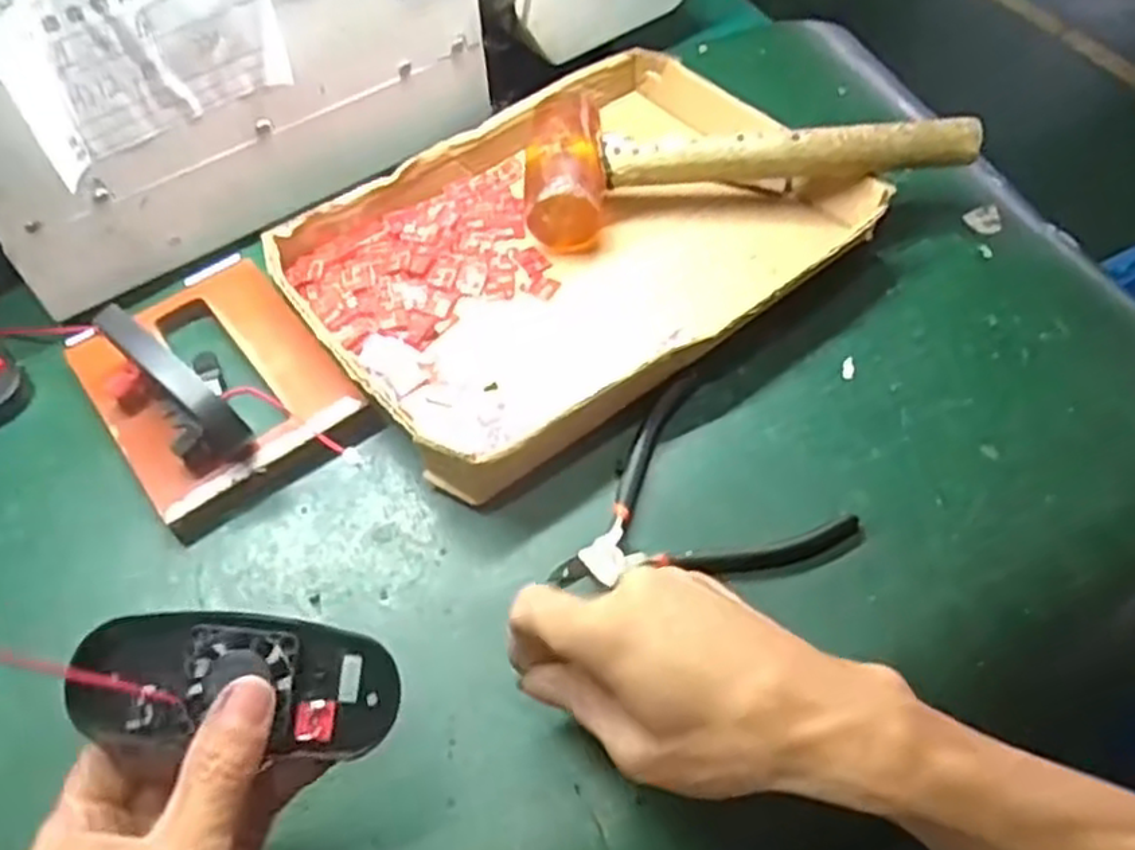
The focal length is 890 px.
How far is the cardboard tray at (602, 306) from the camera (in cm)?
55.3
